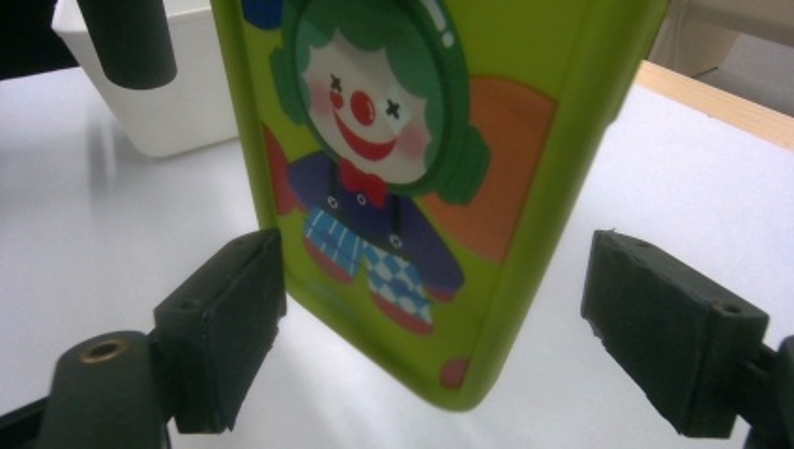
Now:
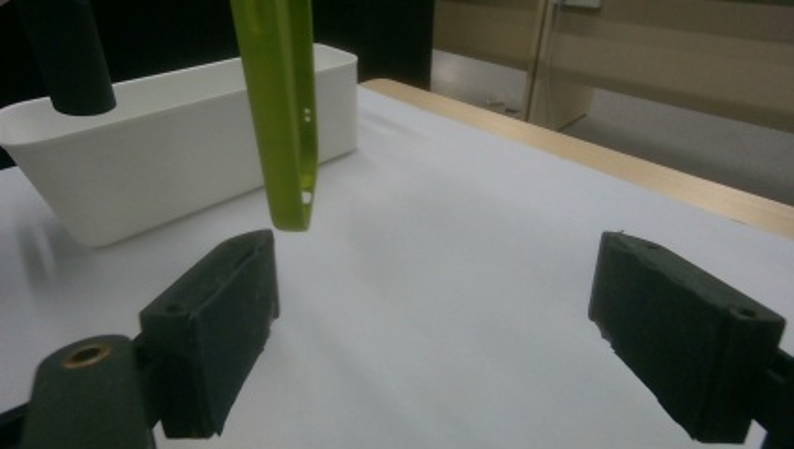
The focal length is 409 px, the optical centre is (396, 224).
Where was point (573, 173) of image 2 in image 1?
[723, 137]
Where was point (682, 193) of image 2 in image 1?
out of view
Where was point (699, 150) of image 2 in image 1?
out of view
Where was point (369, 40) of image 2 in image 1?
out of view
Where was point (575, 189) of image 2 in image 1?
[724, 160]
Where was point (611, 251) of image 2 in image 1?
on the gripper
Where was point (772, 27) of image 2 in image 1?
out of view
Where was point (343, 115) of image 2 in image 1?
hidden
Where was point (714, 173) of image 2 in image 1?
out of view
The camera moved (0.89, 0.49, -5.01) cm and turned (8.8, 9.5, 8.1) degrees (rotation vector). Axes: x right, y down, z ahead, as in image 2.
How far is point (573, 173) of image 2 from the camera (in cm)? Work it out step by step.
In image 1: (723, 137)
Lens distortion: small
Corrected for the turn = (723, 137) rotated by (-8.8, -9.5, -8.1) degrees = (609, 172)
Shift in x = 609 - 573 = 36 px
Pixels from centre = 609 - 396 = 213 px
Depth = (focal length * move right - pixels from centre * move ahead) / shift = (409 * 0.89 - 213 * (-5.01)) / 36 = (364.01 - (-1067.13)) / 36 = 1431.14 / 36 = 39.8 cm
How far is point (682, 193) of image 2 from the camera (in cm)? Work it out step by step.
In image 1: out of view, so can't triangulate
Depth by eye ~ 39.2 cm
